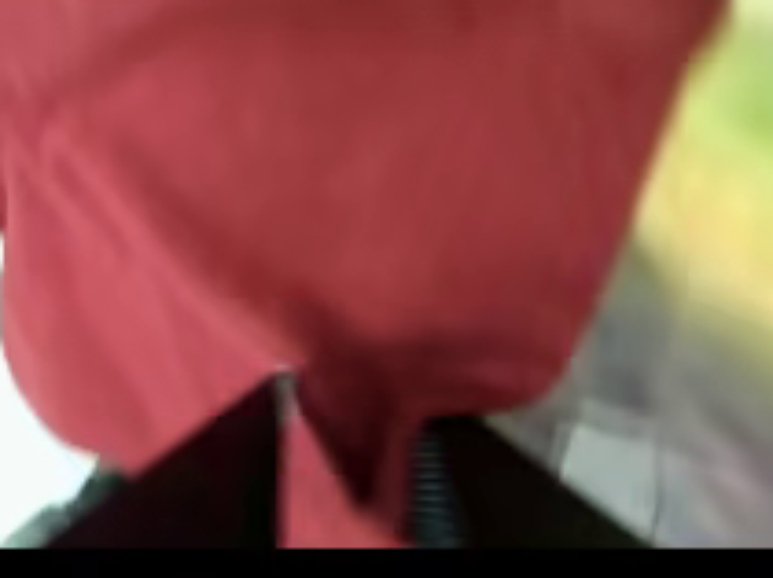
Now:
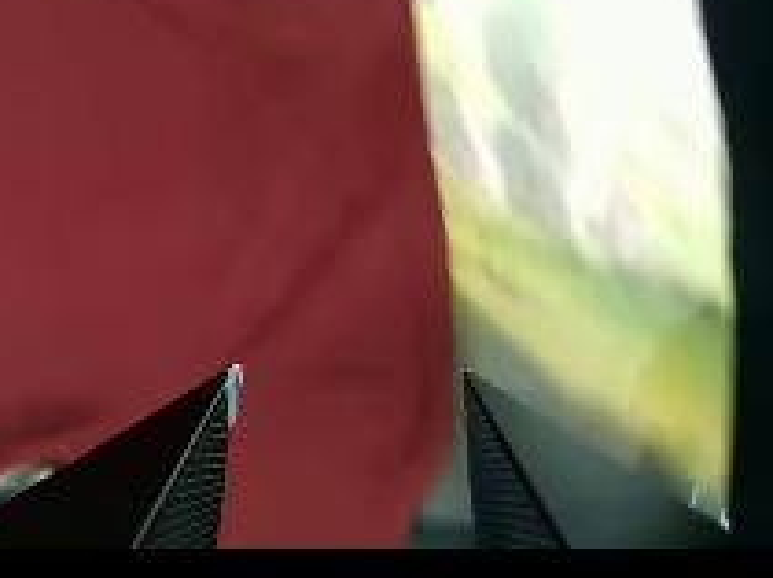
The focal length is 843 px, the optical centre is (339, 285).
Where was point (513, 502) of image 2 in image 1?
on the gripper
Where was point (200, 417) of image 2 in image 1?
on the gripper
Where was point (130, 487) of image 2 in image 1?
on the gripper
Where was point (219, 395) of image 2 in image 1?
on the gripper
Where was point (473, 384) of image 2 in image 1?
on the gripper
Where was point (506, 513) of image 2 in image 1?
on the gripper
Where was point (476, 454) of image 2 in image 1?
on the gripper
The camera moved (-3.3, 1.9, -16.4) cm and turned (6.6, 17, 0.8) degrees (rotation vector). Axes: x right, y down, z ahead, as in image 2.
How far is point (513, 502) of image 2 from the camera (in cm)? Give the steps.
Match in image 1: it moves with the camera, so can't triangulate
Depth ≈ 15.9 cm
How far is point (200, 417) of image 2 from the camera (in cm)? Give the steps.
Match in image 1: it moves with the camera, so can't triangulate
Depth ≈ 16.9 cm
